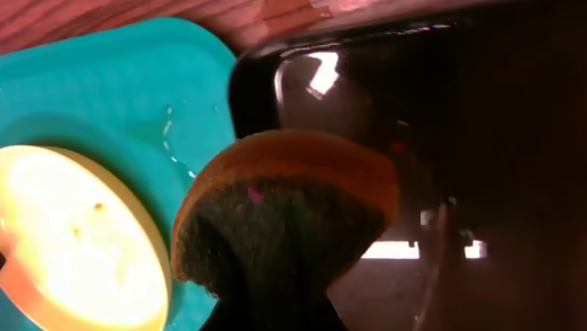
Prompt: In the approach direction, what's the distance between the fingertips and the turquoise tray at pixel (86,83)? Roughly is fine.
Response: 6 in.

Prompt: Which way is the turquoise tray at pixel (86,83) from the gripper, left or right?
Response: Left.

